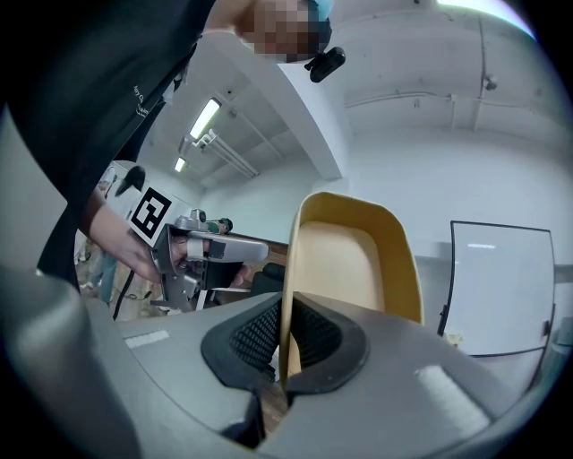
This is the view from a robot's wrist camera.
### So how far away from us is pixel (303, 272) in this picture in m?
0.14 m

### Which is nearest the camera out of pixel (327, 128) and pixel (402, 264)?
Pixel (402, 264)

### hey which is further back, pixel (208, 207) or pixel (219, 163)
Pixel (208, 207)

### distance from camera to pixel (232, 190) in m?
3.53 m

